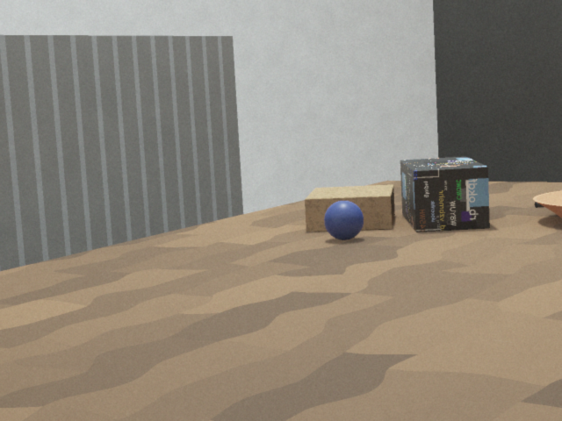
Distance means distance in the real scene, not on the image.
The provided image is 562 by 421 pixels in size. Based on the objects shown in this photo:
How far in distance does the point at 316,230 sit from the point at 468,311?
1.344 ft

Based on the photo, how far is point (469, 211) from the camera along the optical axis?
41.28 inches

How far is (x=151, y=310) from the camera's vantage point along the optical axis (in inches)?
29.79

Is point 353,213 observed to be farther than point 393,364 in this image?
Yes

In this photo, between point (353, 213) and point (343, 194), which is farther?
point (343, 194)

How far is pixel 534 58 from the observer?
163.5 centimetres

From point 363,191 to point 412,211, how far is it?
0.240 feet

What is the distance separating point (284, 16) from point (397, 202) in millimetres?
2749

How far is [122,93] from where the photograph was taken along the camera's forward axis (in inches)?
59.25

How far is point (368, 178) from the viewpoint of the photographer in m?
4.228

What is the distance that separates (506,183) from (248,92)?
2.522 meters

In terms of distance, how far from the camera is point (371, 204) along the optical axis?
1.081 meters

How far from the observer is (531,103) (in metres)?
1.647

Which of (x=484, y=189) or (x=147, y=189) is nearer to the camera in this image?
(x=484, y=189)

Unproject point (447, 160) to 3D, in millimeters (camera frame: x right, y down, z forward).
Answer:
(186, -57, 1142)

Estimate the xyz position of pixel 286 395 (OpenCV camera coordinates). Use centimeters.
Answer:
(0.3, 9.7, 53.5)

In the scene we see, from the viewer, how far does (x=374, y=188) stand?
45.45 inches

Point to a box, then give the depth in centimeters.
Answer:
[445,194], 104.7 centimeters
